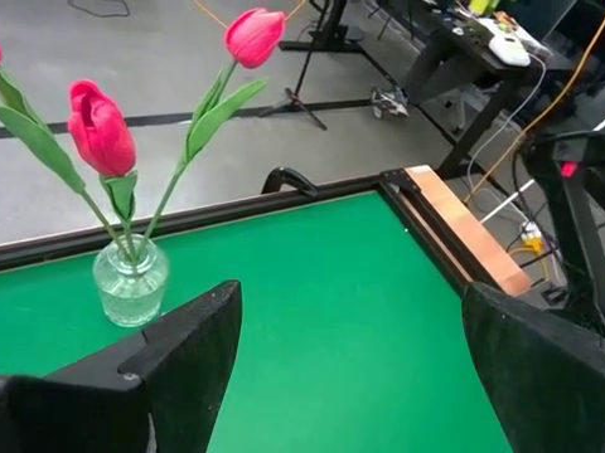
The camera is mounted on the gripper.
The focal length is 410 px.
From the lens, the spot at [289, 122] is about 225.7 centimeters away.
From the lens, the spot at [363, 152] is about 229.1 centimeters away.
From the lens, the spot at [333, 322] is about 53.8 centimeters away.
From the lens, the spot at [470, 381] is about 54.7 centimeters away.
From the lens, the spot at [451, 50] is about 246.9 centimeters away.
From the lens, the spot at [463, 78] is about 257.3 centimeters away.
